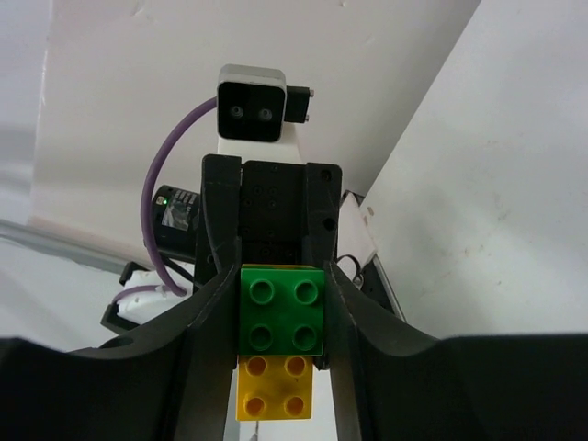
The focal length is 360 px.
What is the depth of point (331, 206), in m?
0.213
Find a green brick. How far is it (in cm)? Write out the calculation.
Pixel: (282, 300)
Opposite edges: (280, 354), (282, 269)
Apparent span = sqrt((282 - 280)^2 + (354 - 269)^2) = 85 px
Physical span: about 3.0 cm
Depth = focal length * physical span / apparent span = 360 * 3.0 / 85 = 12.7 cm
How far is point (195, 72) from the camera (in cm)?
56.8
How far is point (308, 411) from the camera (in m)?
0.143
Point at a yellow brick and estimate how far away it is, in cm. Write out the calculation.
Pixel: (274, 385)
Opposite edges: (237, 388), (311, 388)
Apparent span = 311 - 237 = 74 px
Physical span: about 2.9 cm
Depth = focal length * physical span / apparent span = 360 * 2.9 / 74 = 14.1 cm
